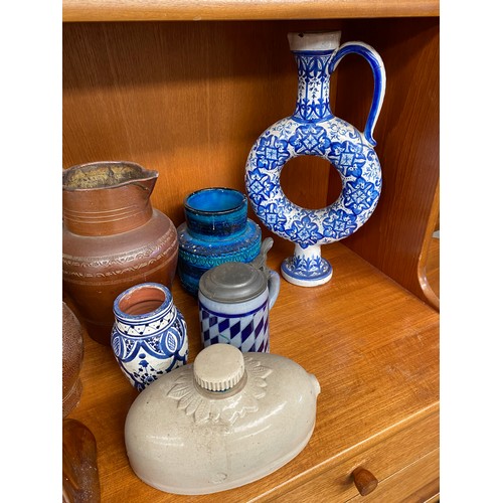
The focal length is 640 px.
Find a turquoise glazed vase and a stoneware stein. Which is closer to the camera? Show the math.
Turquoise glazed vase: at (214, 233), depth ~ 84.3 cm
Stoneware stein: at (238, 303), depth ~ 70.3 cm
Comparison: 70.3 < 84.3
Closer to the camera: stoneware stein
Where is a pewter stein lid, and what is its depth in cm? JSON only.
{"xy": [232, 283], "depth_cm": 70.7}
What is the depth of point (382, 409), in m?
0.72
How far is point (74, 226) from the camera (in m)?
0.72
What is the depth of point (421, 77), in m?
0.78
